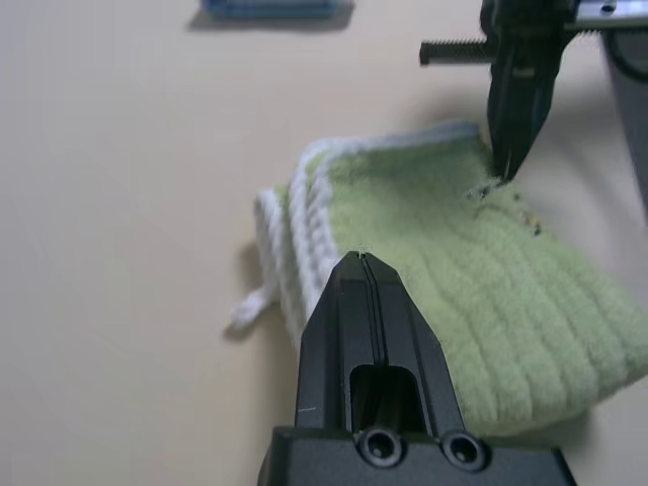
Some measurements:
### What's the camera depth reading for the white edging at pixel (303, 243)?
About 7.6 inches

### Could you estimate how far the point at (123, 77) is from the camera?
About 13.0 inches

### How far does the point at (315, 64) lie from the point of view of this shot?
About 13.0 inches

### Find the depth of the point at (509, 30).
About 8.6 inches

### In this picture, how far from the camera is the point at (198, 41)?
About 14.0 inches

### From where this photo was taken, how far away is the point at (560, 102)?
About 11.3 inches

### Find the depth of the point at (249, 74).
About 12.8 inches

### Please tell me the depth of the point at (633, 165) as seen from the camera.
About 9.7 inches

